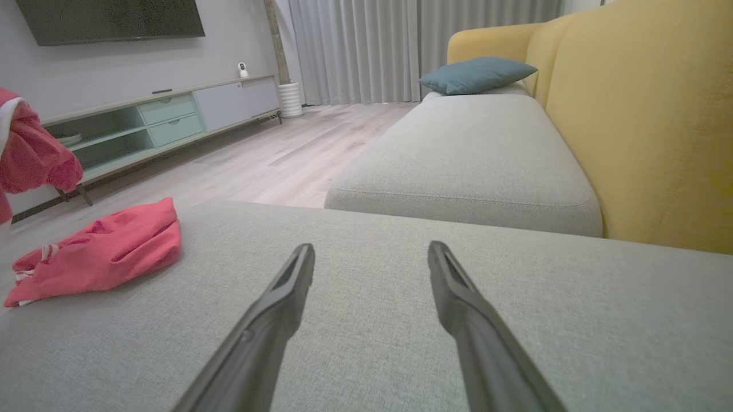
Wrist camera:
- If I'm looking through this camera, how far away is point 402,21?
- Depth: 124.1 in.
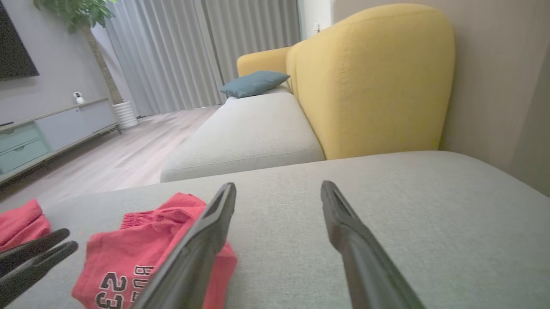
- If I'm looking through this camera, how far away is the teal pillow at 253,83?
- Depth: 66.5 in.
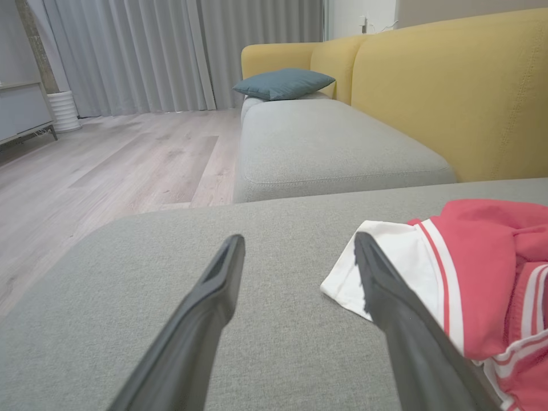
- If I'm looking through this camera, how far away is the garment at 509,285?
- Depth: 7.4 in.
